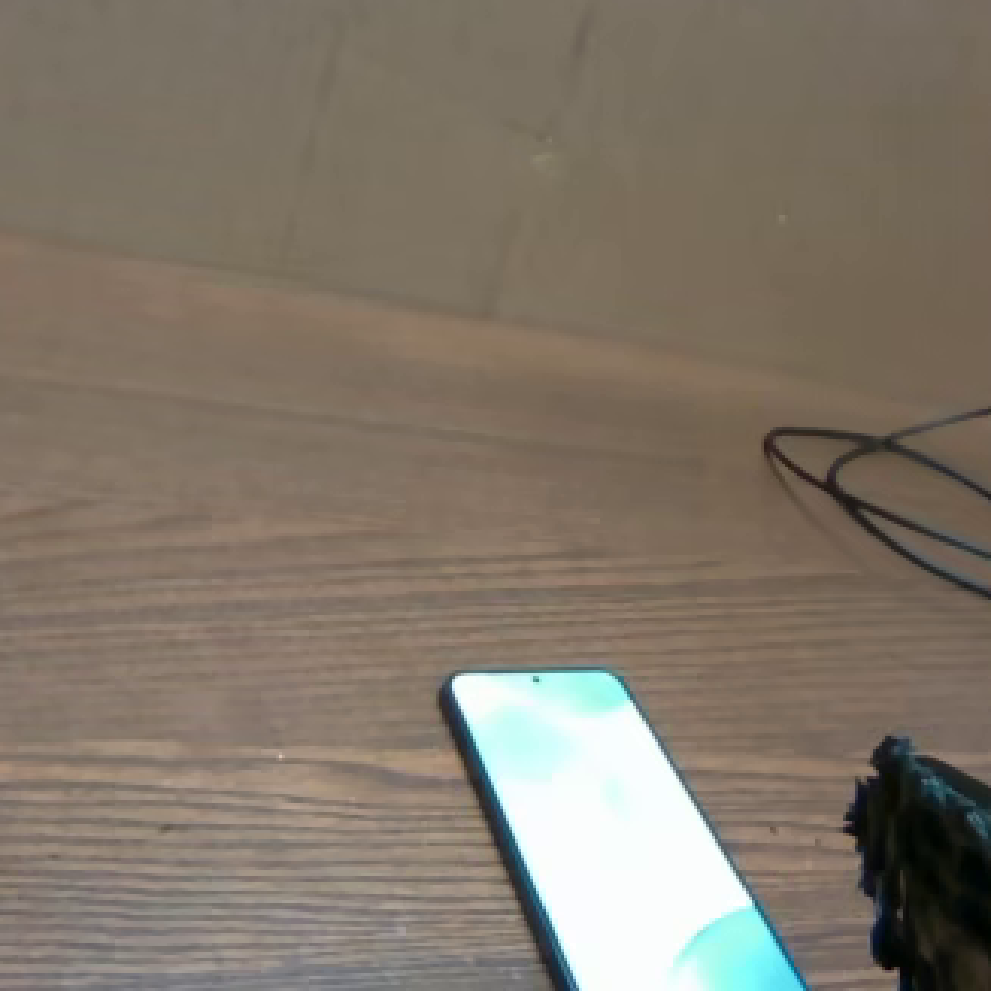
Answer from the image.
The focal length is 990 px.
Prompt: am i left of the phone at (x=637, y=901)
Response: Yes.

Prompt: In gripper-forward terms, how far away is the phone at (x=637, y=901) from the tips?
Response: 13.4 cm.

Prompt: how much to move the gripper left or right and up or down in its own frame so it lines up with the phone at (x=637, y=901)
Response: Right 6.9 cm, down 18.0 cm.

